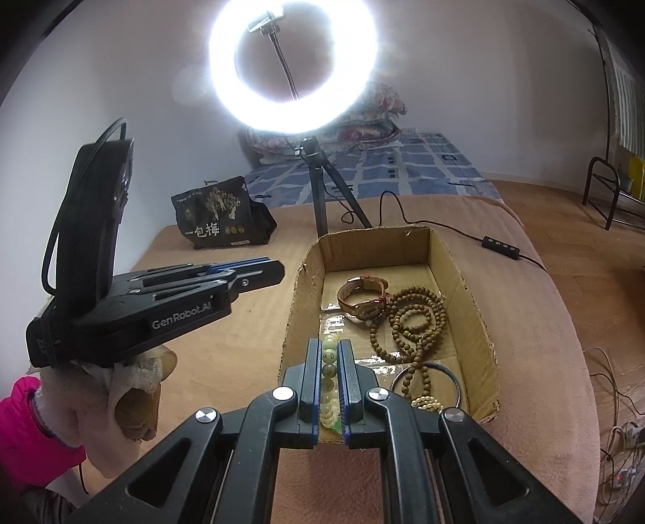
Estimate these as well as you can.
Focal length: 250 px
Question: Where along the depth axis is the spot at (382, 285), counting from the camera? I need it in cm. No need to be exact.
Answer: About 30 cm.

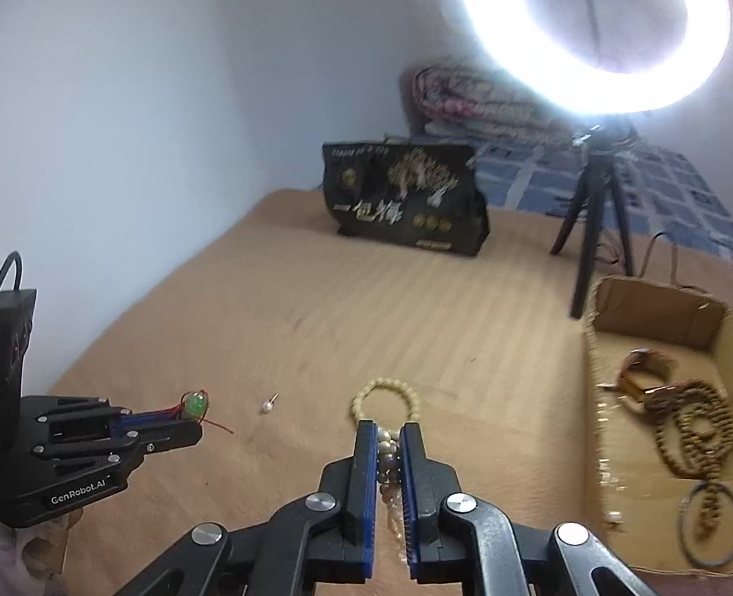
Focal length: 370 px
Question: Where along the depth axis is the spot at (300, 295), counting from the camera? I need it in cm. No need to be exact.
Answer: About 45 cm.

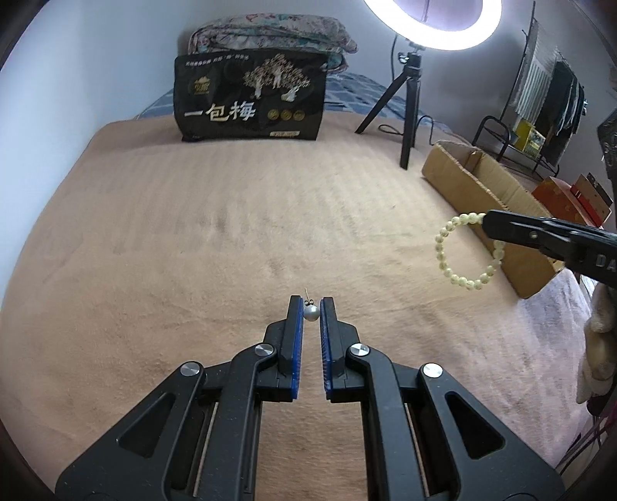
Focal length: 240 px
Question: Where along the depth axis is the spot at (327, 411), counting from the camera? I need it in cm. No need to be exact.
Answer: About 13 cm.

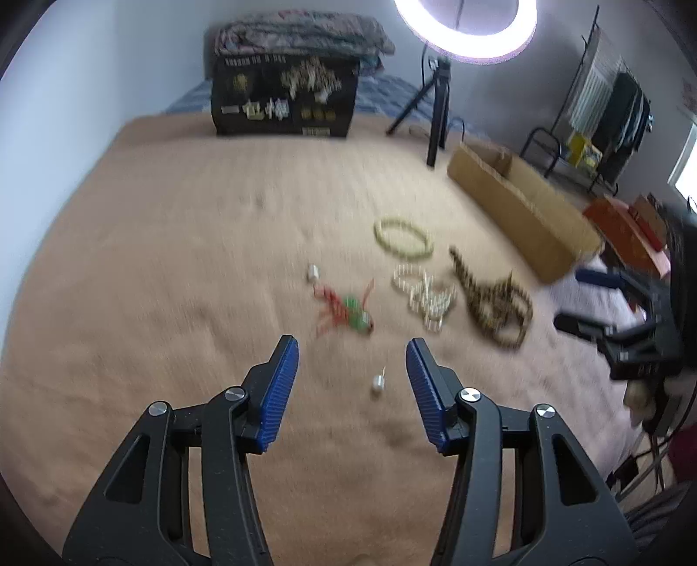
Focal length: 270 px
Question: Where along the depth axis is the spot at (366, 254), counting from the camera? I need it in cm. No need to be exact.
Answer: About 25 cm.

